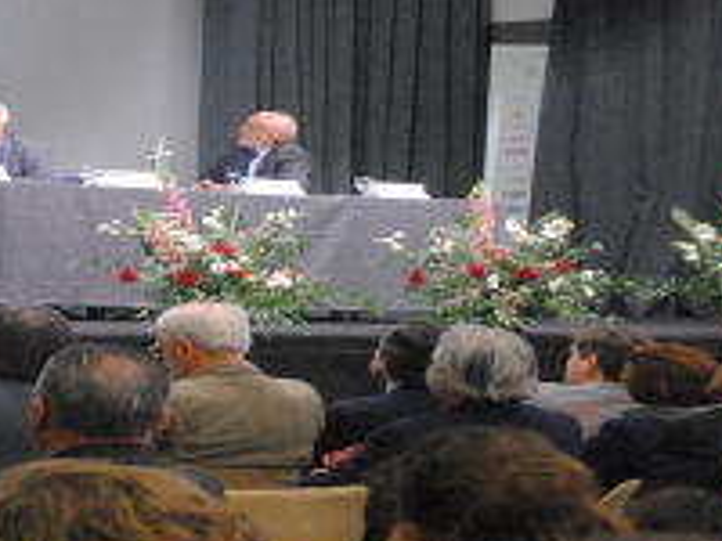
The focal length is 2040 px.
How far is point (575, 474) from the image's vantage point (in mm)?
2157

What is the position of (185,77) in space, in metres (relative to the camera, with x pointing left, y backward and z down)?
(0.97, -11.31, -1.07)

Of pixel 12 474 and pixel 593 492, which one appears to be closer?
pixel 12 474

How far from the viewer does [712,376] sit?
4.67 metres

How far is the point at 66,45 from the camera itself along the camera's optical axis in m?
10.8

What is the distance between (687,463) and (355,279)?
4.27 metres

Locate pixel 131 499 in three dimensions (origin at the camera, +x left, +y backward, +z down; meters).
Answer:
(0.19, -1.66, 0.19)

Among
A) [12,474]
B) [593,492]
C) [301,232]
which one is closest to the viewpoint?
[12,474]

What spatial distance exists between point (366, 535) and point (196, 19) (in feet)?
25.2

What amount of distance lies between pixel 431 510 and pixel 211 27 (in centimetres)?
922

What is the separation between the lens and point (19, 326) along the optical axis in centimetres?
427

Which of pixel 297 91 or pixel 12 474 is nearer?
pixel 12 474

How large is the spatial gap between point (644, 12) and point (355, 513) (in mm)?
7989

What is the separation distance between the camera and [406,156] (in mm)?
11873

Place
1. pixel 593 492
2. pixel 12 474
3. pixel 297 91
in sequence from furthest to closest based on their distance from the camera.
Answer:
1. pixel 297 91
2. pixel 593 492
3. pixel 12 474

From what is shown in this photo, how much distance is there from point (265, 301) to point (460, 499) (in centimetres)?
477

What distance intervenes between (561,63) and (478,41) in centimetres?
87

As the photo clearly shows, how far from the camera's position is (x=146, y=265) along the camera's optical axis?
729 centimetres

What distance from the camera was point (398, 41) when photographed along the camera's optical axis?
39.0ft

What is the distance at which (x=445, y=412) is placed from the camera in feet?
13.7

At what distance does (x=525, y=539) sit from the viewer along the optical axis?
214cm

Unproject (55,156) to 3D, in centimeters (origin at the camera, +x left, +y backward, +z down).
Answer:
(160, -1068, -60)
